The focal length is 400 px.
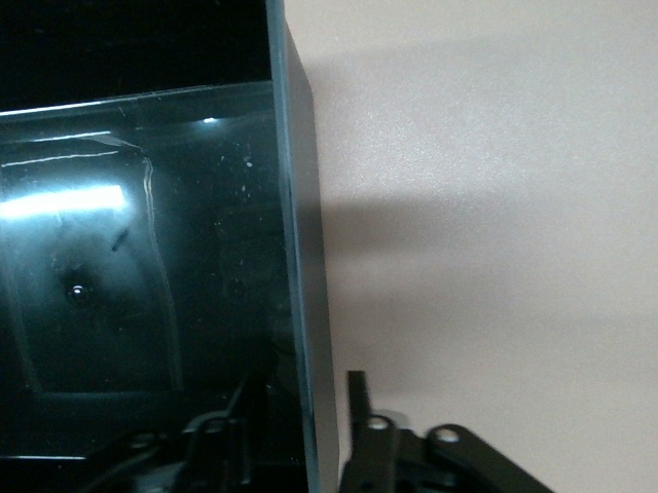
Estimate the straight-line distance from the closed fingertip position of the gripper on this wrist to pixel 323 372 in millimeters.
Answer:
12

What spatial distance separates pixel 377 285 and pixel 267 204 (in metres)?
0.074

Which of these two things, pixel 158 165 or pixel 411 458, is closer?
pixel 411 458

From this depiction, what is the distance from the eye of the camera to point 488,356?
215 millimetres

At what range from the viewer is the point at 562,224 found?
20.2 centimetres

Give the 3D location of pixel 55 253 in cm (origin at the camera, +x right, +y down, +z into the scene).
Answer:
(-16.8, 0.3, 23.9)

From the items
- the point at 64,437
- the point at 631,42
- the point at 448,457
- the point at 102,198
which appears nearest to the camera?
the point at 448,457

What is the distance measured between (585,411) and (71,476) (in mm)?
234

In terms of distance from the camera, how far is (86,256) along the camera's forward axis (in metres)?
0.236

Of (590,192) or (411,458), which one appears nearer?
(411,458)

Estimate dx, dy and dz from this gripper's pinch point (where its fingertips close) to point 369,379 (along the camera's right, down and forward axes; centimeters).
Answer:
(3.2, 1.5, 6.2)

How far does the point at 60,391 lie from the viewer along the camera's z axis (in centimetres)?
25.3

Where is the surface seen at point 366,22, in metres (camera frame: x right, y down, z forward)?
(0.018, -0.115, 0.201)

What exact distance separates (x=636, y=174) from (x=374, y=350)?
160 millimetres

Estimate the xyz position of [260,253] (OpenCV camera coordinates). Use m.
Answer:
(-0.040, 0.003, 0.223)

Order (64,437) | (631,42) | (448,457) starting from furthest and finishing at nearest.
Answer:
(64,437)
(631,42)
(448,457)

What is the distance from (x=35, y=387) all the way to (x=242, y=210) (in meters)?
0.184

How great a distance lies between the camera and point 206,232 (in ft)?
0.742

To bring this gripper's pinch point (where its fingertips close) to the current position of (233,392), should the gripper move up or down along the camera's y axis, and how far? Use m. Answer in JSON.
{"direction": "down", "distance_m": 0.027}

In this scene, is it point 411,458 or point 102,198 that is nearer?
point 411,458

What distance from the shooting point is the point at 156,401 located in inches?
9.65

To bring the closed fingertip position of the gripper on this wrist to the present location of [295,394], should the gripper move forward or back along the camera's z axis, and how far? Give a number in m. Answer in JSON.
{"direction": "forward", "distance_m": 0.068}

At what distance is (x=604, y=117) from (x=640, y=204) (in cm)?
4.7

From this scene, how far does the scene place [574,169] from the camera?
0.197 m

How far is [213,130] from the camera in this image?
0.218 meters

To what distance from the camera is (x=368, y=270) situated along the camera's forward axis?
0.217 meters

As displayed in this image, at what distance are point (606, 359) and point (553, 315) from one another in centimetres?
3.6
